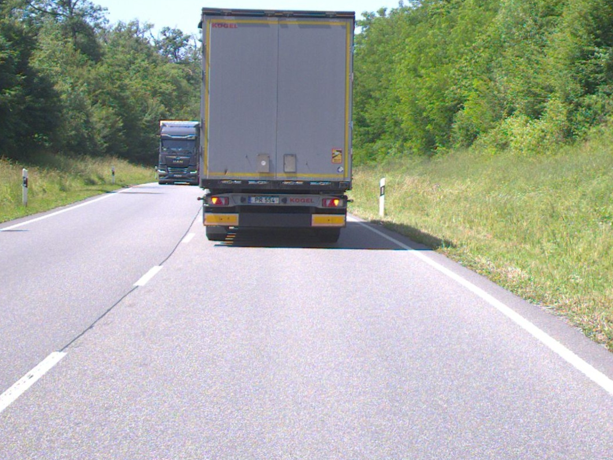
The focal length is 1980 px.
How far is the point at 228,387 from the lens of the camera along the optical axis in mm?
13190

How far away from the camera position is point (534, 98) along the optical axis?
7287 cm

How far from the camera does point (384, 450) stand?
10493mm

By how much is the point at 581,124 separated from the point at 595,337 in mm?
49165

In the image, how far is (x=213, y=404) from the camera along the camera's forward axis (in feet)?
40.6

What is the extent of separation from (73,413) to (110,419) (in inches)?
12.9

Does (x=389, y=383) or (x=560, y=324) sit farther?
(x=560, y=324)

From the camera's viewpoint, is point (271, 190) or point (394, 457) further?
point (271, 190)

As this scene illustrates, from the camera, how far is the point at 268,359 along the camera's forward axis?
592 inches

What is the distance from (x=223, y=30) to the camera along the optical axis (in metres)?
32.4

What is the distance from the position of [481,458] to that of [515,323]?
27.6ft

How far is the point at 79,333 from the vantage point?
17.3 metres

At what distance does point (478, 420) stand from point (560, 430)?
59 centimetres

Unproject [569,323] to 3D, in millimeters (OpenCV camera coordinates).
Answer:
(2476, 879, 18611)

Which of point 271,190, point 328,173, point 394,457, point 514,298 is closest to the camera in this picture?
point 394,457

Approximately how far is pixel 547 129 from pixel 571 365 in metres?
57.0

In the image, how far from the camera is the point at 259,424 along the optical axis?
11390mm

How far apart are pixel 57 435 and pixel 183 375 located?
3138mm

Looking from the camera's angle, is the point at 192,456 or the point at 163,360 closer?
the point at 192,456

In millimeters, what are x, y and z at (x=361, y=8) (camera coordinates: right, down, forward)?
(906, -3597, 32329)

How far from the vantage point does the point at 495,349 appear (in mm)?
16050

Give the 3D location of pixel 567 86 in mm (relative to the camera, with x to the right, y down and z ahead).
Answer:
(9502, -5190, 71928)

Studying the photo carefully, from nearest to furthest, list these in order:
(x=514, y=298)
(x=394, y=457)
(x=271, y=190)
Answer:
(x=394, y=457)
(x=514, y=298)
(x=271, y=190)
